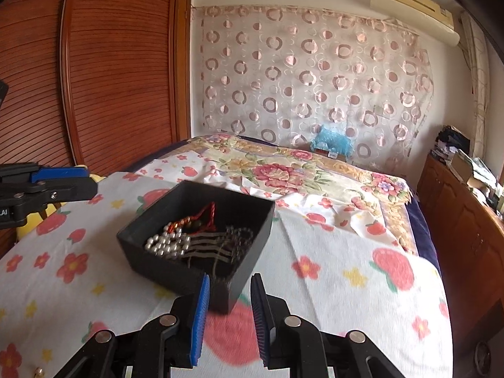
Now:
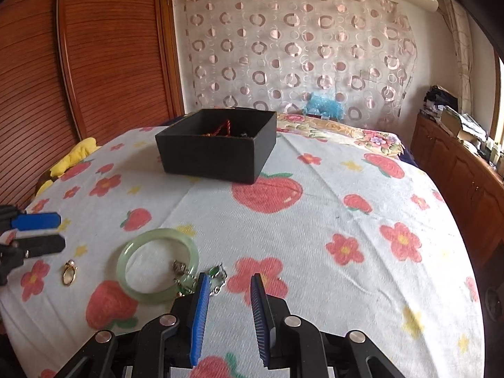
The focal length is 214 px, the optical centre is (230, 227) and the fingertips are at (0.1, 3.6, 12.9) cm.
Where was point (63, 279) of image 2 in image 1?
out of view
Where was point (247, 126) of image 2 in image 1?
[235, 214]
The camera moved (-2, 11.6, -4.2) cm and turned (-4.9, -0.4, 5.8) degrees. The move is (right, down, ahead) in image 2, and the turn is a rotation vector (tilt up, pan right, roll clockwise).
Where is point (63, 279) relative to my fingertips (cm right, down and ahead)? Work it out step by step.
Match in image 1: out of view, so can't triangulate
Estimated depth ≈ 15.9 cm
Right of the camera ≈ -16.4 cm
Down from the camera ≈ 5.1 cm
Offset = (right, down, depth) - fingertips = (-16.4, 5.1, 15.9) - (0.1, 3.6, 12.9) = (-16.5, 1.5, 3.0) cm
Would closing now pinch that exact spot? no
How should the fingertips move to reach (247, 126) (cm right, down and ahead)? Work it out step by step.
Match in image 1: (235, 214)
Lens distortion: too large to triangulate
Estimated depth ≈ 30.6 cm
Right of the camera ≈ 2.7 cm
Down from the camera ≈ -15.6 cm
Offset = (right, down, depth) - fingertips = (2.7, -15.6, 30.6) - (0.1, 3.6, 12.9) = (2.6, -19.2, 17.7) cm
Would closing now pinch that exact spot? no
